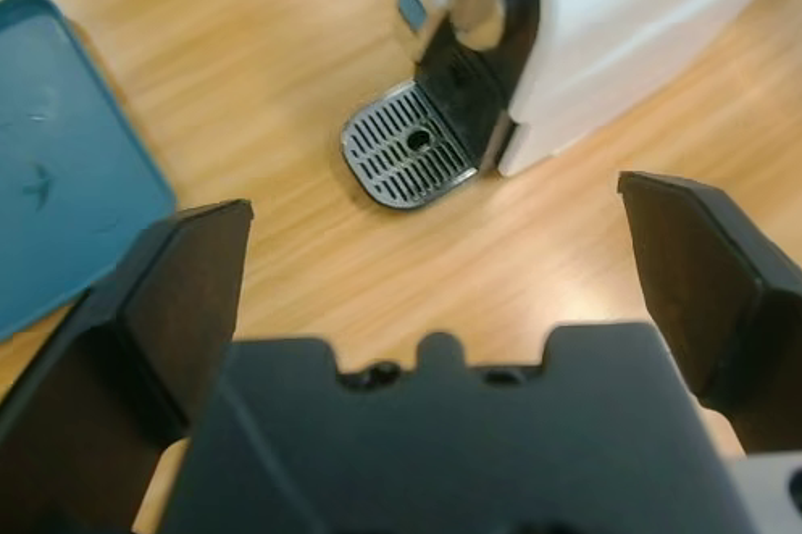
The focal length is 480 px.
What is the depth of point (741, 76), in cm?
39.9
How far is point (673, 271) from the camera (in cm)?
9.8
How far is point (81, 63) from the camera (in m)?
0.356
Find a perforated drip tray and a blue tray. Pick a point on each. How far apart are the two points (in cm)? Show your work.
Perforated drip tray: pixel (402, 154), depth ≈ 33.7 cm
Blue tray: pixel (36, 186), depth ≈ 33.3 cm
Difference in the image plane ≈ 25.8 cm
Depth difference = 33.7 - 33.3 = 0.4 cm
Distance = √(difference in the image plane² + depth difference²) = √(25.8² + 0.4²) = 25.8 cm
